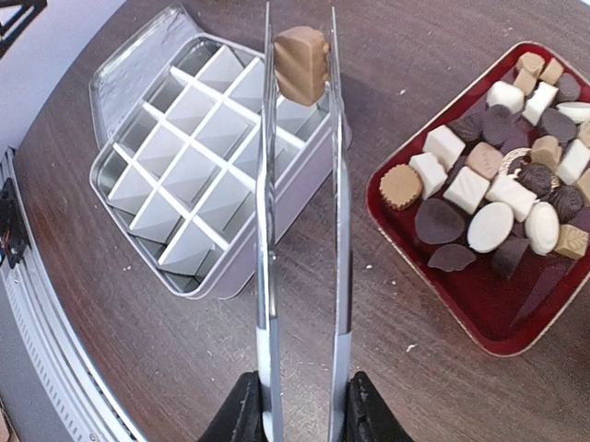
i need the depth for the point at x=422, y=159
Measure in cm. Approximately 20.1 cm.
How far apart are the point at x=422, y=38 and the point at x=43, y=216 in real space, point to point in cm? The distance is about 54.0 cm.
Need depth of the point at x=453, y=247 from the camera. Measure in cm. About 19.1 cm.
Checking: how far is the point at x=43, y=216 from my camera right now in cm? Its depth is about 35.8 cm.
